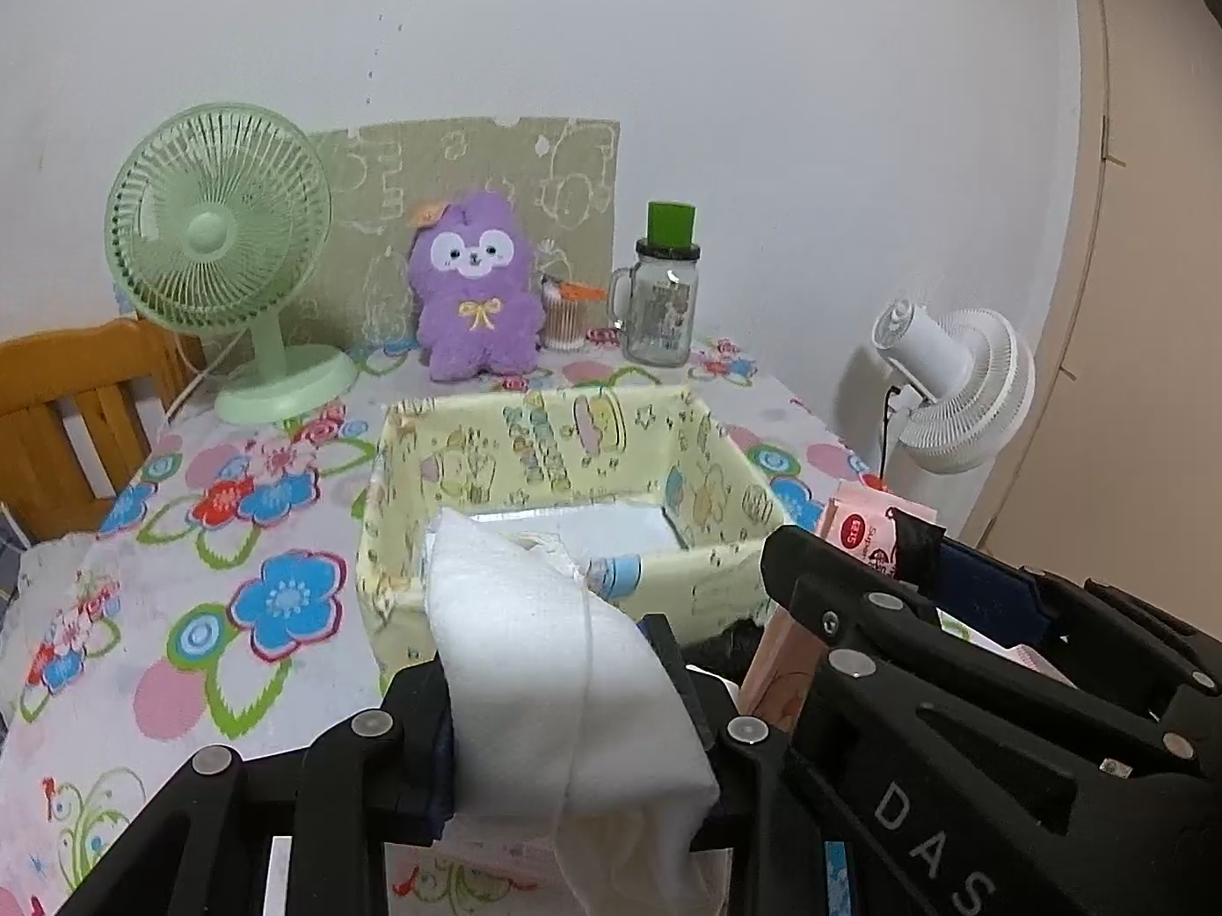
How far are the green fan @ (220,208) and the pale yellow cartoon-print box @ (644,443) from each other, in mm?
387 millimetres
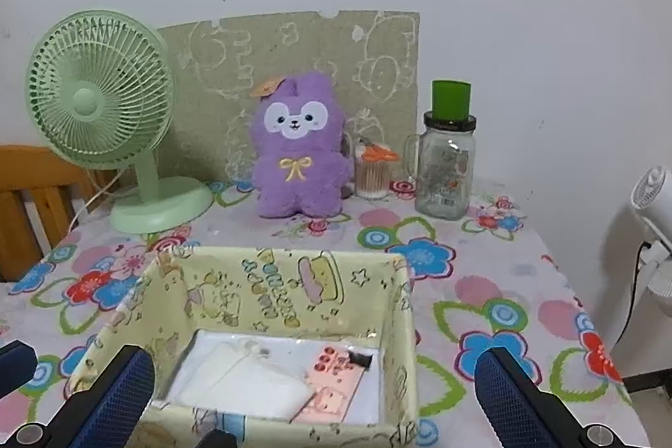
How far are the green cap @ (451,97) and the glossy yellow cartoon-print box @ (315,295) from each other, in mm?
321 millimetres
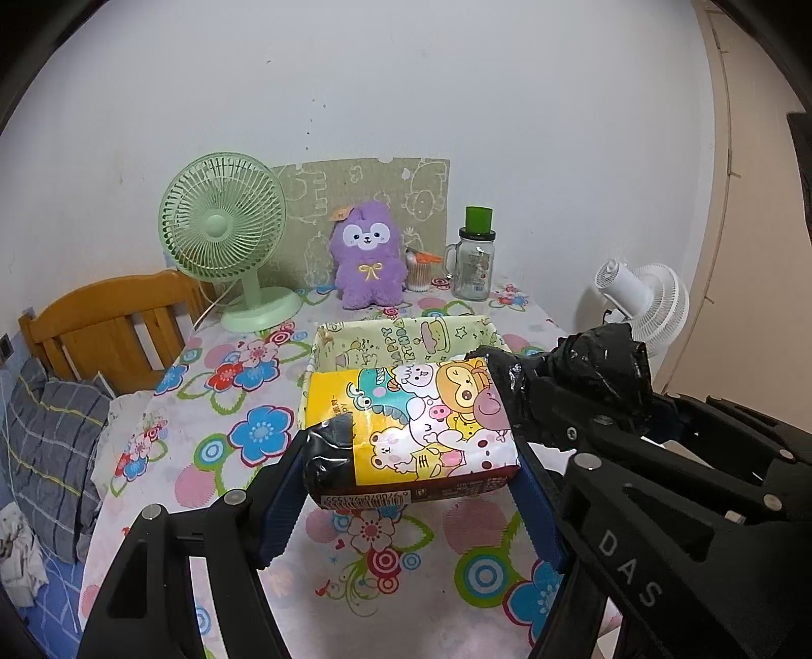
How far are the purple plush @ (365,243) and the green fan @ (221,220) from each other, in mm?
273 millimetres
